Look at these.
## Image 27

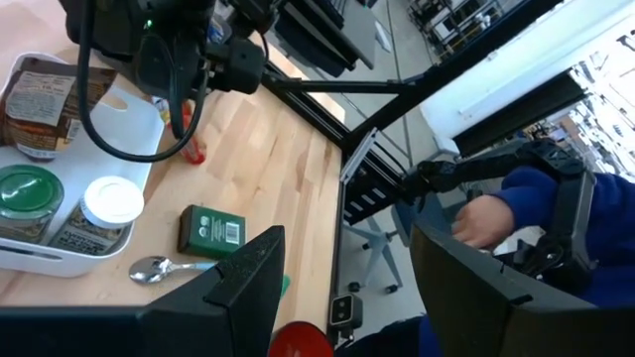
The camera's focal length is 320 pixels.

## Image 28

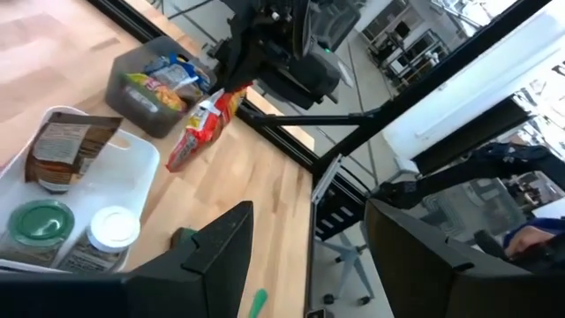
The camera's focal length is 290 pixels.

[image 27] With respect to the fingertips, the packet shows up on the left side of the frame.
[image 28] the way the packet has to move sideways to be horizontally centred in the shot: right.
